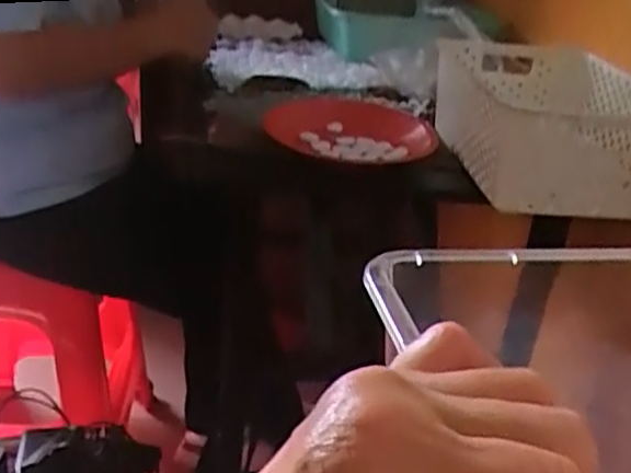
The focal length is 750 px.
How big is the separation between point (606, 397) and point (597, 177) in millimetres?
286

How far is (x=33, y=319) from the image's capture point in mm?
1150

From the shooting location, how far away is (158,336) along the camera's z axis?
1.417m

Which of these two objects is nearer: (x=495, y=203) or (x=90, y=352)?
(x=495, y=203)

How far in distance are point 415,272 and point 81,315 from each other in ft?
3.049

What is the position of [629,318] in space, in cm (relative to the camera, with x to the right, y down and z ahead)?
(35.3, 9.2, 84.1)

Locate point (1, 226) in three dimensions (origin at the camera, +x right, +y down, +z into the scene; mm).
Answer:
(-429, -14, 1025)

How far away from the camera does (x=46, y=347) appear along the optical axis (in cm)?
148.2

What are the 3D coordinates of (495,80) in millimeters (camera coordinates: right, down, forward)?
(248, -215, 1030)

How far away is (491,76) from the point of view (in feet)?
3.413

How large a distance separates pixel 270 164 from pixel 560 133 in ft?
1.046

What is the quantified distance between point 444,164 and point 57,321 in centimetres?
65.7

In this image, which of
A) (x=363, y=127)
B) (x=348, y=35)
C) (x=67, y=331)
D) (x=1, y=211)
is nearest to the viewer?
(x=363, y=127)

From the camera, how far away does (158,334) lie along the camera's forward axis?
4.619ft

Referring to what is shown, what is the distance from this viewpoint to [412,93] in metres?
1.070

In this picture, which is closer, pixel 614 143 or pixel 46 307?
pixel 614 143

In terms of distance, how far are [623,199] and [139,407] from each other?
1.119 m

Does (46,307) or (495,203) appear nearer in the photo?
(495,203)

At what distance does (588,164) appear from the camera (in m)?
0.744

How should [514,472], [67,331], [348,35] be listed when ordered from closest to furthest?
[514,472] < [67,331] < [348,35]

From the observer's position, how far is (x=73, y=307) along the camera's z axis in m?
1.118

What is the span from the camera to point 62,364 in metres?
1.283

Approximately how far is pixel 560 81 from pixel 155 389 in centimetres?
103.7
